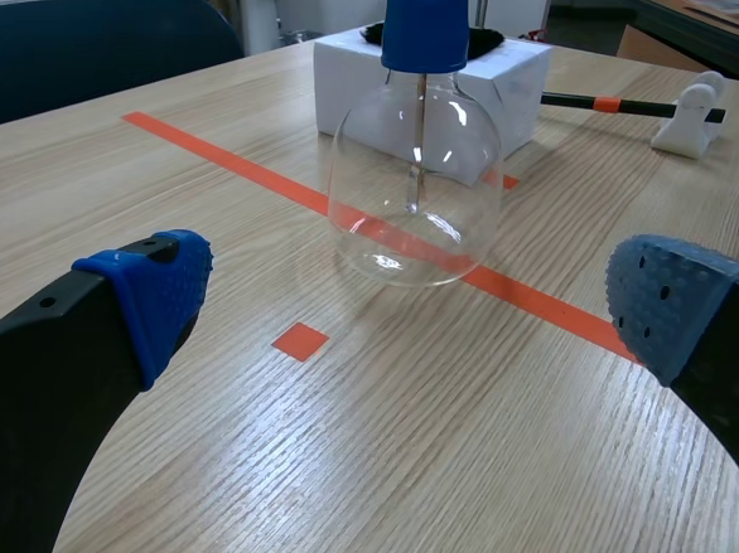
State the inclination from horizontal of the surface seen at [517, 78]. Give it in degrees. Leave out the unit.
84
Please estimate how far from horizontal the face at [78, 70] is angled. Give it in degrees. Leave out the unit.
52
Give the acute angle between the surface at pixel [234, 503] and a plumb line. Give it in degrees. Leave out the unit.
90
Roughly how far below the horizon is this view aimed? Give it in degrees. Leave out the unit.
39
